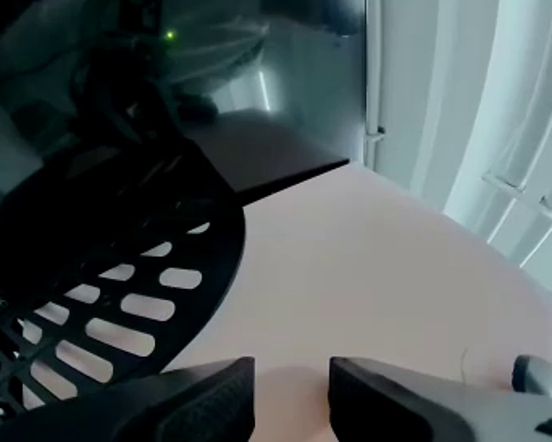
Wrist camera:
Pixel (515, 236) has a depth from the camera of 30.4 inches.
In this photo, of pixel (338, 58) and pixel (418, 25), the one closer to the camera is pixel (338, 58).
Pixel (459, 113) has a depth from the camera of 29.3 inches.
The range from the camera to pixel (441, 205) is 40.6 inches.
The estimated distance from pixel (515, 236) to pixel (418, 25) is 36.4 inches.
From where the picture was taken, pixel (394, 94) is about 29.7 inches away.
